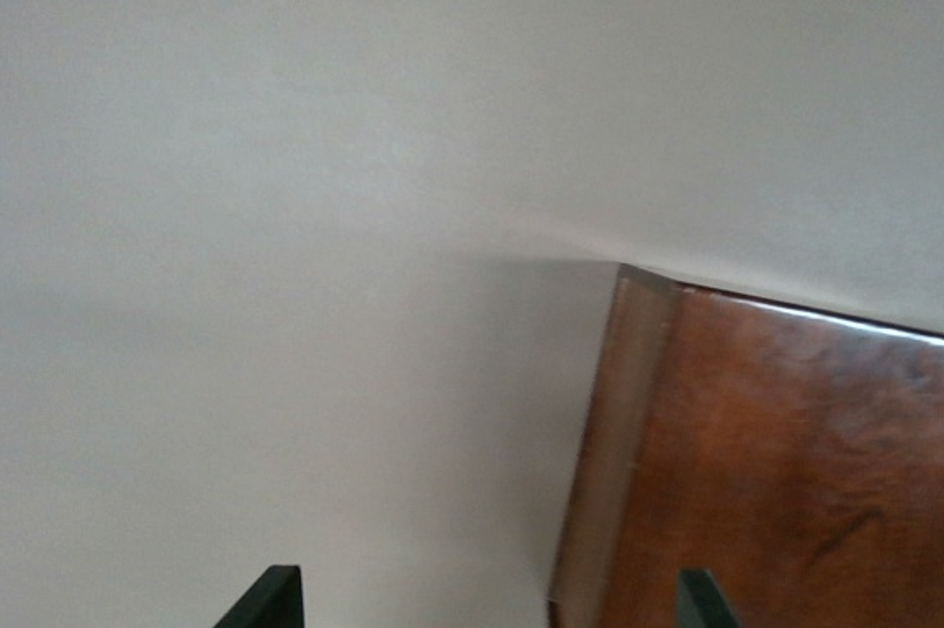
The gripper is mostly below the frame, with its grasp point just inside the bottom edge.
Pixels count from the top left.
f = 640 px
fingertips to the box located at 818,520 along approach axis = 0.227 m
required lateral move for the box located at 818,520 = right
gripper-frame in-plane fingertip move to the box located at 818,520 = right by 0.192 m, down by 0.058 m
